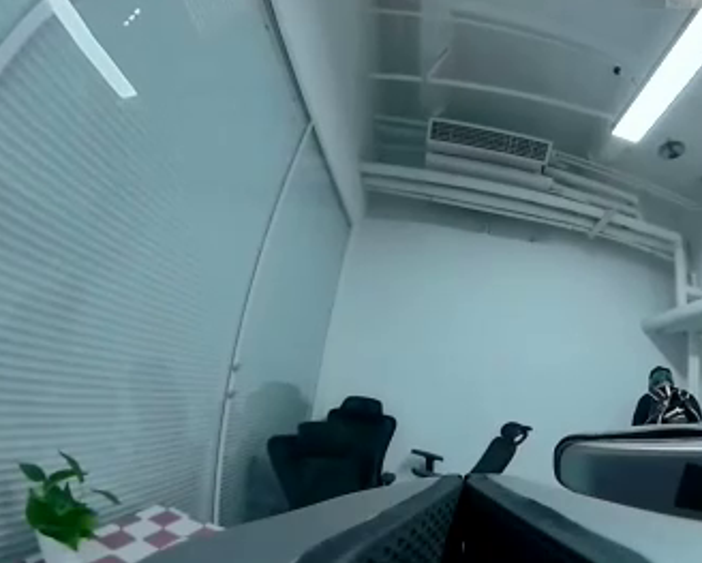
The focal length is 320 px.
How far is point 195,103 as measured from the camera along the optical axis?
3.070ft

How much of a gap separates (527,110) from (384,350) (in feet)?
7.490

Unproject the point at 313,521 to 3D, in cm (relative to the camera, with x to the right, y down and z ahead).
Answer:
(-1.3, 6.0, 7.3)

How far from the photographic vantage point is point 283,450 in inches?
57.15

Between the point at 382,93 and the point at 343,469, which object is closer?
the point at 343,469

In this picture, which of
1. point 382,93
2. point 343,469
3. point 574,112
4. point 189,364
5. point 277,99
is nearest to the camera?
point 189,364

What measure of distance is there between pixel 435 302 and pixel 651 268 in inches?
89.51

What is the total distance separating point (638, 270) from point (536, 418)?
1.833 m

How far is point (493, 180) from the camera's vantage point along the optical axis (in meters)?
2.354

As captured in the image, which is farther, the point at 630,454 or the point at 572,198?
the point at 572,198

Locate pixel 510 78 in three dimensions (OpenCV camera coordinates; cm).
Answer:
(110.2, -161.4, 209.3)

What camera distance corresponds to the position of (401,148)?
9.206ft

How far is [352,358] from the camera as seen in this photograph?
8.212 feet

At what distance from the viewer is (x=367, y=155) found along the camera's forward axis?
2698 millimetres

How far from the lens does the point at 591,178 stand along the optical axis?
7.350 ft

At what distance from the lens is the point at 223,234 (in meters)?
1.209

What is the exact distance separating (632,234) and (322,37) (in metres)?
2.815

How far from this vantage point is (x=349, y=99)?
6.710ft

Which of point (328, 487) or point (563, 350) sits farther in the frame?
point (563, 350)

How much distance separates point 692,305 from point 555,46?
224.4cm

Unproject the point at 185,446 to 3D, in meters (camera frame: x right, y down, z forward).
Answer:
(-0.599, 0.537, 1.048)

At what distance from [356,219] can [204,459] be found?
2.075 meters

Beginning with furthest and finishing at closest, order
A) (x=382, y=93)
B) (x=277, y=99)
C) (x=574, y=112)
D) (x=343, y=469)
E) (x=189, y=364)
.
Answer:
1. (x=382, y=93)
2. (x=574, y=112)
3. (x=343, y=469)
4. (x=277, y=99)
5. (x=189, y=364)
